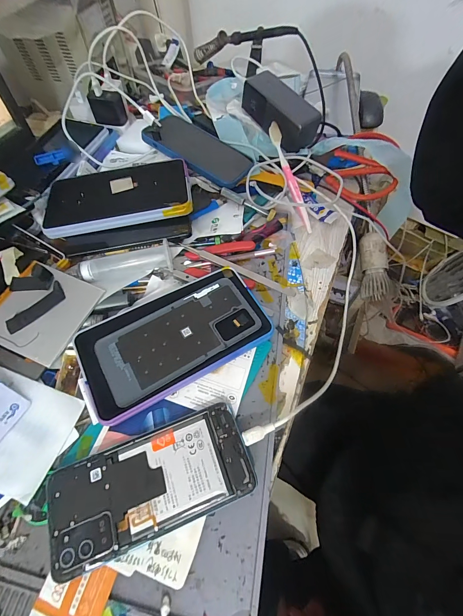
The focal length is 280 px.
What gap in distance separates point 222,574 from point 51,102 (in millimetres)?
786

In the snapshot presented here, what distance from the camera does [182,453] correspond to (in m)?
0.24

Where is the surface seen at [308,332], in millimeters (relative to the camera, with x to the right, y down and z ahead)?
(88, 27, 321)

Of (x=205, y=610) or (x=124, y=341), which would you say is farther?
(x=124, y=341)

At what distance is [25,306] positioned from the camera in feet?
0.97

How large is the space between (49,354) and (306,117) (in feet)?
1.51

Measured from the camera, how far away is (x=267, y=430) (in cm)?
25.2

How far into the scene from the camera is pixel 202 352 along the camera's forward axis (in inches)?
11.22

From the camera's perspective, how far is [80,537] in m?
0.22

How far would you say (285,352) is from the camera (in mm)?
306

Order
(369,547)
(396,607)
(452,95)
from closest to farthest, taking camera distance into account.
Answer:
1. (452,95)
2. (396,607)
3. (369,547)

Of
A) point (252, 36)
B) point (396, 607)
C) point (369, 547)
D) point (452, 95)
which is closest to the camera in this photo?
point (452, 95)

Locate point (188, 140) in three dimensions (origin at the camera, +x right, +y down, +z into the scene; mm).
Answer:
(-67, -265, 425)

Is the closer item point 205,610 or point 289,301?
point 205,610

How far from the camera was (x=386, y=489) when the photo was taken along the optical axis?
1.036 feet

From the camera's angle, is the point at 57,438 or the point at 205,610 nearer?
the point at 205,610

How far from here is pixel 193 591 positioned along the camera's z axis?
215mm

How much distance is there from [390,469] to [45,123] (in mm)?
724

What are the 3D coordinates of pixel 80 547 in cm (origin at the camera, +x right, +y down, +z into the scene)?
(-11.3, 17.9, 21.5)

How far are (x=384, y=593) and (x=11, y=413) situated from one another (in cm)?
39.0

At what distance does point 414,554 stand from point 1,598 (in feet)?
1.12

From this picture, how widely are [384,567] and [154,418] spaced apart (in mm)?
263

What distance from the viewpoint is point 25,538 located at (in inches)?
9.14
